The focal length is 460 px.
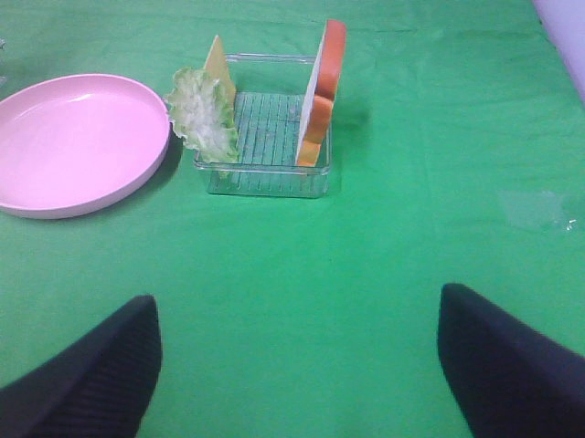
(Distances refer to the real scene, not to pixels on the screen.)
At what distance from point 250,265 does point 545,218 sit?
0.289 m

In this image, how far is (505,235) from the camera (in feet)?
1.428

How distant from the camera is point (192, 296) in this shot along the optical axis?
1.288 feet

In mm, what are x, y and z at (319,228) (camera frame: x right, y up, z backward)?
(26, -25, -439)

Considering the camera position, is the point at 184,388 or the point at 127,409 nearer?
the point at 127,409

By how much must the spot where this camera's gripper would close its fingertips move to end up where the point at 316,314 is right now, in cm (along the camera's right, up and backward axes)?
(2.0, -6.2, -26.1)

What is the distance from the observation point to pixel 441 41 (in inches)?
25.70

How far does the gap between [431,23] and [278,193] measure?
1.334ft

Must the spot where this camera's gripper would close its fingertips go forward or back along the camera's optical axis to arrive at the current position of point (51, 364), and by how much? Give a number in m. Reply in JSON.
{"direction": "back", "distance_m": 0.037}

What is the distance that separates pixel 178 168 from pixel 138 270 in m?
0.128

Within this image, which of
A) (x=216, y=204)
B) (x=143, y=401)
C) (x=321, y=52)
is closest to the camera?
(x=143, y=401)

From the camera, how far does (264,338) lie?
36.8cm

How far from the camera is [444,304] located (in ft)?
0.378

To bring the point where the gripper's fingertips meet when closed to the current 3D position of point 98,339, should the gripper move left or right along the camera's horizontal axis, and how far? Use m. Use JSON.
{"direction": "left", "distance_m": 0.039}

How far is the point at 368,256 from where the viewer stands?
1.375 ft

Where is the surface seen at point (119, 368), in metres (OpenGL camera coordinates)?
(-0.035, -0.034, -0.094)

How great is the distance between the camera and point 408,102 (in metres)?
0.565

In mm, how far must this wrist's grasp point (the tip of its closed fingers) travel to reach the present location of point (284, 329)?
263

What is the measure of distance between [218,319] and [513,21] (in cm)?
62.0

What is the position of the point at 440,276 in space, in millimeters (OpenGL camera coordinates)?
(130, -66, -406)

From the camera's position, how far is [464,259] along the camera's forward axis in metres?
0.418

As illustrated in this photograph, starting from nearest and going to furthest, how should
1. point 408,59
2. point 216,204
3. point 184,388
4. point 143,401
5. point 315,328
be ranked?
point 143,401 < point 184,388 < point 315,328 < point 216,204 < point 408,59

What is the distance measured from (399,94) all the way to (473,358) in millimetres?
512

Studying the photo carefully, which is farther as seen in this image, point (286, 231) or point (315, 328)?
point (286, 231)

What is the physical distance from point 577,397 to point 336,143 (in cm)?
45.9

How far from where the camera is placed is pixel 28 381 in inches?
3.07

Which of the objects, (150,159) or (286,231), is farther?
(150,159)
